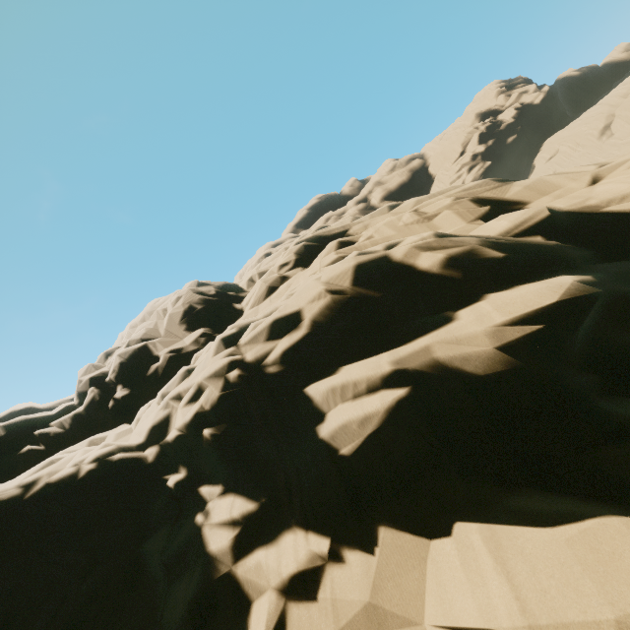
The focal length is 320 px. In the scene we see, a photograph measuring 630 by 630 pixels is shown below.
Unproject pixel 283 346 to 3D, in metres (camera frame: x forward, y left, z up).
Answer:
(7.88, 0.78, -0.80)

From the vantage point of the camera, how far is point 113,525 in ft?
27.2

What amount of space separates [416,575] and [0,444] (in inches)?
704

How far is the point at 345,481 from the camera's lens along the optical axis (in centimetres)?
613

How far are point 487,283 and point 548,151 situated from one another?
6232cm

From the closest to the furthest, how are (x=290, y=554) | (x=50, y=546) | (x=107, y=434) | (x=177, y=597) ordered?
(x=290, y=554) → (x=177, y=597) → (x=50, y=546) → (x=107, y=434)

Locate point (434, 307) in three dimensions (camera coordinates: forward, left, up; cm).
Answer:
(733, -278, 17)

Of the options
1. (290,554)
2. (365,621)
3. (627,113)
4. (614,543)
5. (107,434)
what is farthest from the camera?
(627,113)

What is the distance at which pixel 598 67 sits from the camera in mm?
72000

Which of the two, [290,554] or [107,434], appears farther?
[107,434]

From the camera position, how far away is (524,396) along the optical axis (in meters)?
5.18

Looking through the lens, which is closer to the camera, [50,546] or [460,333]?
[460,333]

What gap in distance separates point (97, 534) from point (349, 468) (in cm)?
708

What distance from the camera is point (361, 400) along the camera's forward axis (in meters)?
6.04

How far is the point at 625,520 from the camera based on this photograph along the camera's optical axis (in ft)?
12.3

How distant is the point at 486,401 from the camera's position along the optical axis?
17.3 feet

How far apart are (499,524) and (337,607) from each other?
9.28 ft

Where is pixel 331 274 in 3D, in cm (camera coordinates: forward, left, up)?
(852, -44, 110)

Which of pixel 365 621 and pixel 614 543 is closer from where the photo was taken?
pixel 614 543

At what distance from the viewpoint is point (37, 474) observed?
8.70m

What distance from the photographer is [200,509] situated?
7648 millimetres

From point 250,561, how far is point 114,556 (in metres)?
4.56

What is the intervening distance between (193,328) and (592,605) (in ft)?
54.4
